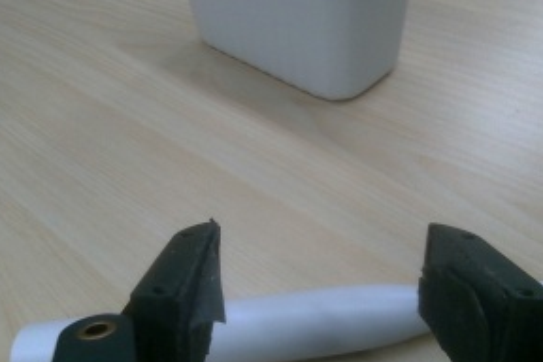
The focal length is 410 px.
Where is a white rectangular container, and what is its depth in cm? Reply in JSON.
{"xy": [321, 42], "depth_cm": 21.7}
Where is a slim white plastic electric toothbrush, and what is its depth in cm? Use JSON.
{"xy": [325, 323], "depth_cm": 14.7}
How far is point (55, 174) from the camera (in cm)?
23.0
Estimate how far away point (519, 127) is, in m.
0.223
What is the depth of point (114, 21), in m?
0.335
